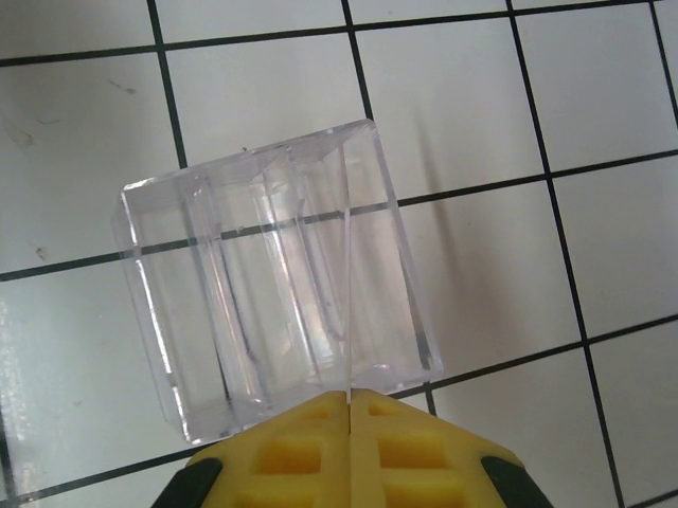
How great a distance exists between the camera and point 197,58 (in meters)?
0.21

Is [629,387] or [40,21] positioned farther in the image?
[629,387]

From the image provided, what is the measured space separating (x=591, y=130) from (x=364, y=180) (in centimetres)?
14.7

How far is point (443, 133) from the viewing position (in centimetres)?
23.4

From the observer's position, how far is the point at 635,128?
0.843 feet

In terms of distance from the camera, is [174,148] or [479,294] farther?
[479,294]

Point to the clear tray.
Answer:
(265, 286)

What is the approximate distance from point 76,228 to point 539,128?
0.26 metres

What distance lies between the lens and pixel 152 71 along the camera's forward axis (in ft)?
0.68

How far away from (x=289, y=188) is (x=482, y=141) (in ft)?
0.37

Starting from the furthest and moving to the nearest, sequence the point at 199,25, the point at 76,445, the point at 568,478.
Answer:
the point at 568,478 → the point at 199,25 → the point at 76,445

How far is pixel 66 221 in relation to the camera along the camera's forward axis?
0.643 feet

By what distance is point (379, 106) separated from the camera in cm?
22.8

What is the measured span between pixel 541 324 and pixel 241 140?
194mm

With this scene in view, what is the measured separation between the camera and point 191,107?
0.21 m

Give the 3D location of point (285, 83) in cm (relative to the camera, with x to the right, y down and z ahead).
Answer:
(-2.8, -9.2, 21.9)

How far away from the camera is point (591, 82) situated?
253 mm

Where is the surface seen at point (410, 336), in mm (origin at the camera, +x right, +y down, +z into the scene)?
(38, 41, 222)
